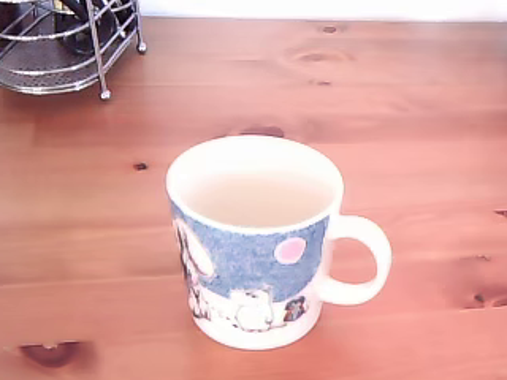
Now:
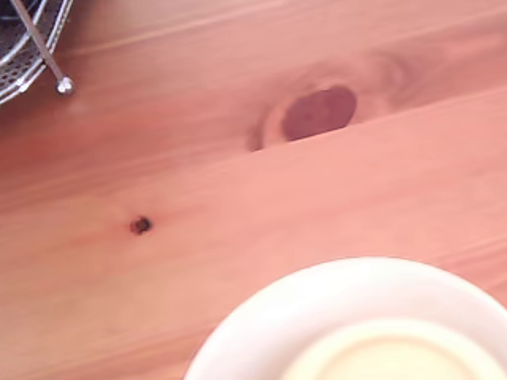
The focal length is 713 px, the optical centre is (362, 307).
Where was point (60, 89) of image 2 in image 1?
[102, 96]
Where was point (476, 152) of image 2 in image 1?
[347, 168]
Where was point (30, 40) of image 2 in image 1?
[94, 61]
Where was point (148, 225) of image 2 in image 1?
[144, 167]
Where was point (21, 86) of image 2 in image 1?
[77, 86]
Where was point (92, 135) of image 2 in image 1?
[117, 122]
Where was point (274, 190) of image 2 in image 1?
hidden
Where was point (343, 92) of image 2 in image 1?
[277, 129]
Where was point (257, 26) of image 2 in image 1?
[232, 91]
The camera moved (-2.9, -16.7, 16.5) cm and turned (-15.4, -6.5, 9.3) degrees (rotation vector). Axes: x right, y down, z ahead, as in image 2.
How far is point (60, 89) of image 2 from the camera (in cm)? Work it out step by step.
In image 1: (102, 96)
Lens distortion: small
Without the rotation = (102, 96) rotated by (15.4, 6.5, -9.3) degrees = (117, -77)
Shift in y = -77 − 89 = -166 px
Pixels from centre = -77 − 307 = -384 px
Depth = (focal length × move down − pixels from centre × move ahead) / shift = (713 × (-16.7) − (-384) × 16.5) / (-166) = (-11907.1 − (-6336)) / (-166) = -5571.1 / (-166) = 33.6 cm
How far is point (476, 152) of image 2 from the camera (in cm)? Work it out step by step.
In image 1: (347, 168)
Lens distortion: small
Without the rotation = (347, 168) rotated by (15.4, 6.5, -9.3) degrees = (389, -49)
Shift in y = -49 − 152 = -201 px
Pixels from centre = -49 − 307 = -356 px
Depth = (focal length × move down − pixels from centre × move ahead) / shift = (713 × (-16.7) − (-356) × 16.5) / (-201) = (-11907.1 − (-5874)) / (-201) = -6033.1 / (-201) = 30.0 cm
